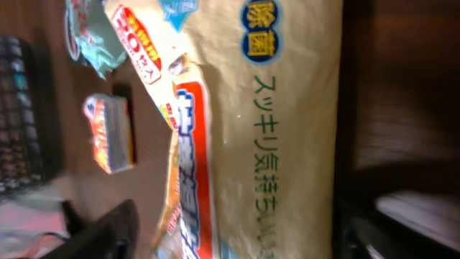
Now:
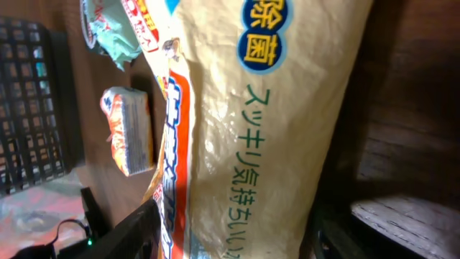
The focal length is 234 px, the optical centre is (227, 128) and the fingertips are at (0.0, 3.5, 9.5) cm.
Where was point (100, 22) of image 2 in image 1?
[84, 37]
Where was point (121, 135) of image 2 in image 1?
[104, 136]
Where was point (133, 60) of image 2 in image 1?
[114, 70]
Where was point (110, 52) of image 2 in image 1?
[93, 63]
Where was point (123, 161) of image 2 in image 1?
[105, 160]
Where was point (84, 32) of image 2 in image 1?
[68, 45]
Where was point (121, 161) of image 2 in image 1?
[103, 160]
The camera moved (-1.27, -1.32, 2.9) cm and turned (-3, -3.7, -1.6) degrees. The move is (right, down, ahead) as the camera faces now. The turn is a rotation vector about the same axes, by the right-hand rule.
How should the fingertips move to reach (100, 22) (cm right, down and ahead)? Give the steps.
Same point in image 1: (84, 37)
Lens distortion: small
Without the rotation = (84, 37) rotated by (3, 3.7, 1.6) degrees = (104, 22)
Shift in x = 104 - 100 = 4 px, too small to triangulate
Estimated depth ~ 16.4 cm
Right of the camera ~ -9.1 cm
Down from the camera ~ -7.5 cm
Offset = (right, down, depth) - fingertips = (-9.1, -7.5, 16.4) - (0.0, 3.5, 9.5) = (-9.1, -11.0, 6.9) cm
Between the fingers? no
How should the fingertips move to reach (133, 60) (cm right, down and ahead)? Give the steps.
Same point in image 1: (114, 70)
Lens distortion: small
Without the rotation = (114, 70) rotated by (3, 3.7, 1.6) degrees = (132, 56)
Shift in y = 56 - 60 = -4 px, too small to triangulate
Estimated depth ~ 21.8 cm
Right of the camera ~ -8.9 cm
Down from the camera ~ -6.4 cm
Offset = (right, down, depth) - fingertips = (-8.9, -6.4, 21.8) - (0.0, 3.5, 9.5) = (-8.9, -9.9, 12.3) cm
Between the fingers? no
